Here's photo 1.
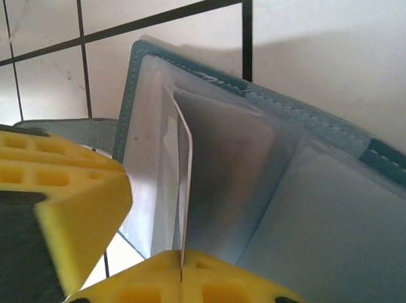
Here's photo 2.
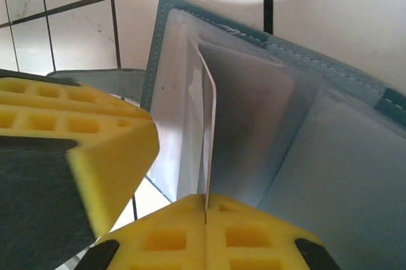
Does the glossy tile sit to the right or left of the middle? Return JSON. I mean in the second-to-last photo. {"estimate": "left"}
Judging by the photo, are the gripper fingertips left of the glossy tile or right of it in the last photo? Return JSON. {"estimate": "right"}
